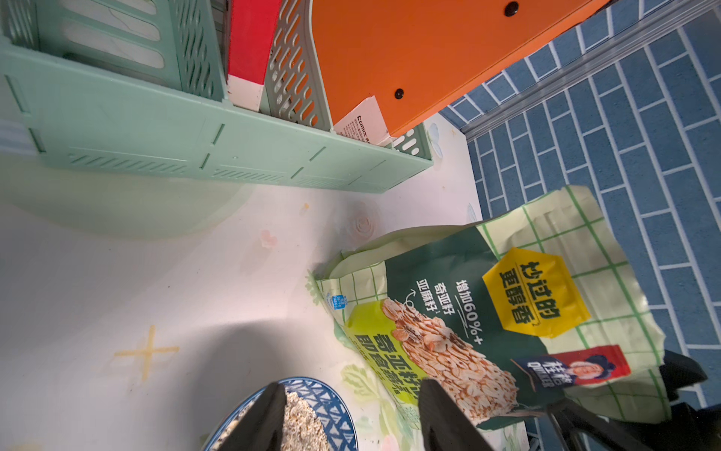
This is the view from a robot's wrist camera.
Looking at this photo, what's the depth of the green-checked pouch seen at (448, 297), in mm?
180 millimetres.
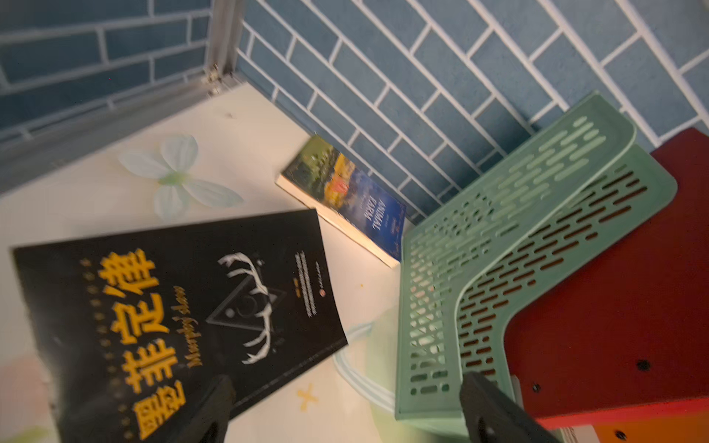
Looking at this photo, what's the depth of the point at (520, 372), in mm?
266 millimetres.
